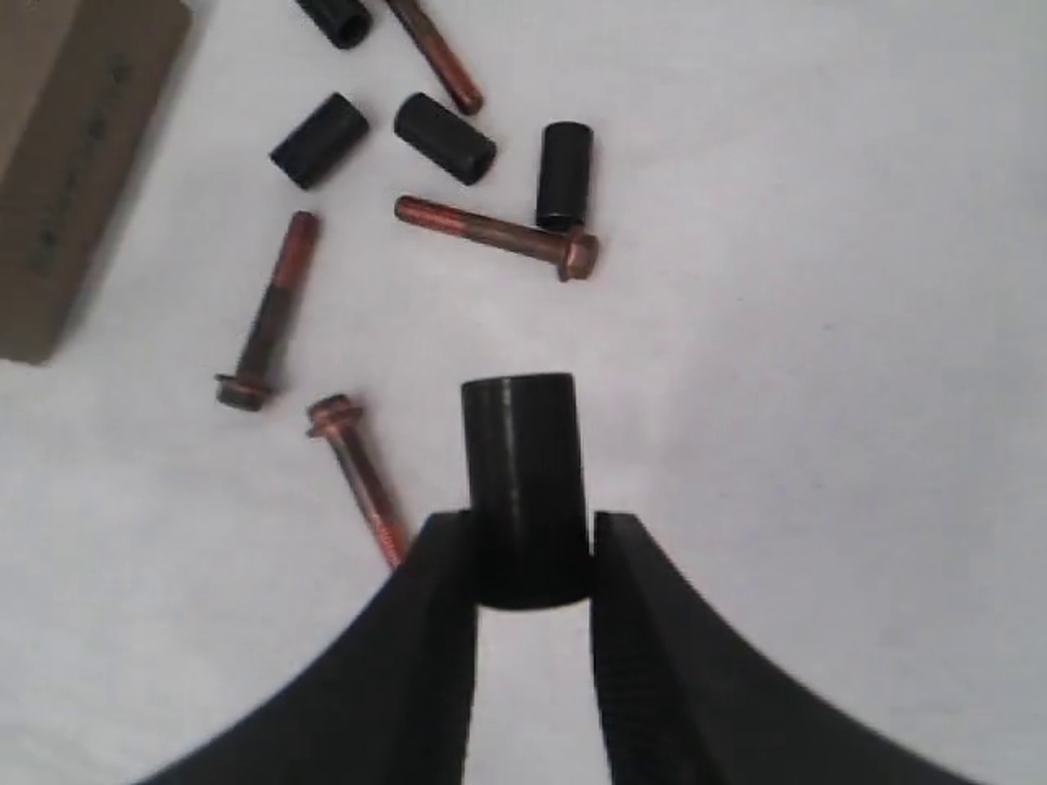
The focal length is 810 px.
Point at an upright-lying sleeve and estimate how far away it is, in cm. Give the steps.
Location: (565, 174)
Opposite edges: (560, 231), (568, 122)
Span in pixels = sqrt((568 - 560)^2 + (231 - 122)^2) = 109 px
Physical span: about 3.7 cm
Depth = focal length * physical span / span in pixels = 810 * 3.7 / 109 = 27.5 cm
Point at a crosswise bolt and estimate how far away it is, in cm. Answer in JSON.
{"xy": [491, 233], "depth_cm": 28.2}
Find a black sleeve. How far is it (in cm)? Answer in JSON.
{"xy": [522, 450], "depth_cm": 11.6}
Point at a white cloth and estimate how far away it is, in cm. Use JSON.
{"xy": [818, 426], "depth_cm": 26.9}
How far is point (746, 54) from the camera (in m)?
0.289
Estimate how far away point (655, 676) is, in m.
0.077
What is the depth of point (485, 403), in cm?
11.9
